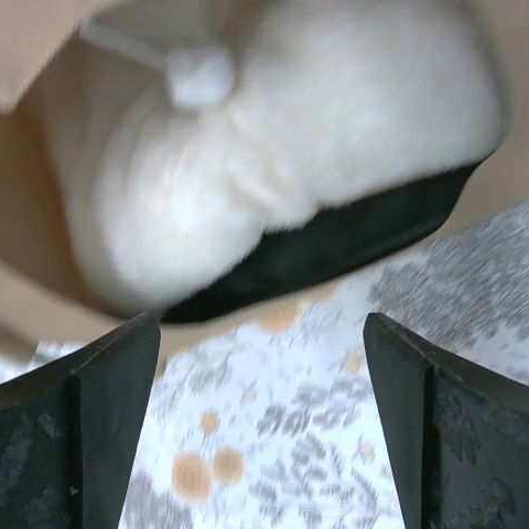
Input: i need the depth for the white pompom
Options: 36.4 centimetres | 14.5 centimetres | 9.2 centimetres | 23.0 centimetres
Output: 23.0 centimetres
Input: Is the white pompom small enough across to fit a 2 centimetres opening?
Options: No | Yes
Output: No
